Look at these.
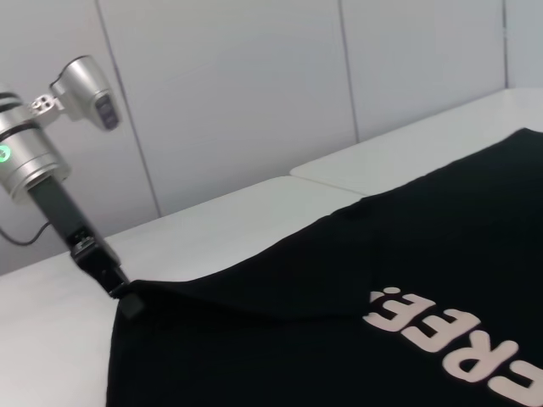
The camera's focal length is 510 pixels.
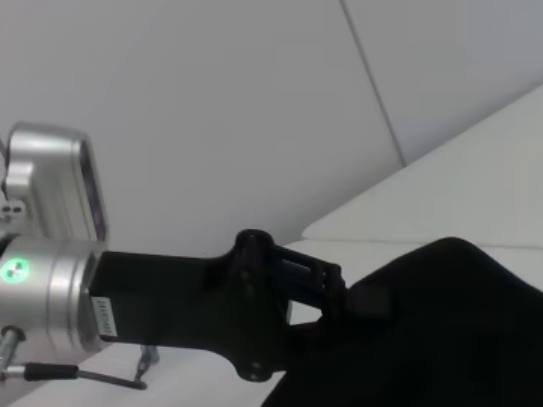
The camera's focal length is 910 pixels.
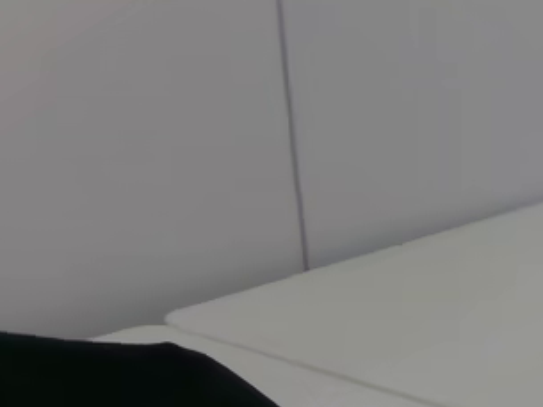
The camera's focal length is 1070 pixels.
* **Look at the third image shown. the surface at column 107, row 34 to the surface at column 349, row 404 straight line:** 39.9cm.
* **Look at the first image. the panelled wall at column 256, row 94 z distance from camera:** 86.8cm.
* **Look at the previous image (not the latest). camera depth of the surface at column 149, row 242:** 90.4cm.
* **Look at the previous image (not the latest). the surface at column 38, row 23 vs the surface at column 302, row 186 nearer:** The surface at column 38, row 23.
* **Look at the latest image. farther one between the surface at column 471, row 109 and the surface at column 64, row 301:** The surface at column 471, row 109.
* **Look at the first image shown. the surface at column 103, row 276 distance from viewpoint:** 47.4cm.
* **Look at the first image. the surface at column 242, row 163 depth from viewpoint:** 88.8cm.
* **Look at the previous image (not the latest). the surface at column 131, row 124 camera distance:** 89.0cm.
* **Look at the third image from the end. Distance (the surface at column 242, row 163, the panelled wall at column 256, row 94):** 11.9cm.
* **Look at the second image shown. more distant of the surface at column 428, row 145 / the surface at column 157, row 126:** The surface at column 428, row 145.
